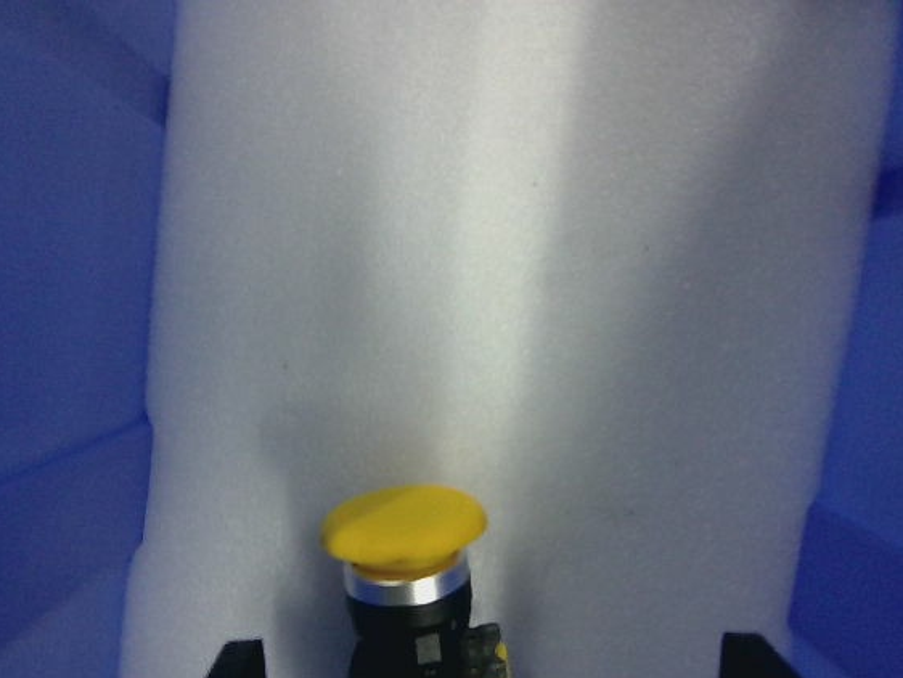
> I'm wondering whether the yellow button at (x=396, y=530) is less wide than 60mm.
yep
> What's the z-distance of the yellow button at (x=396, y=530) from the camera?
Close to 6.7in.
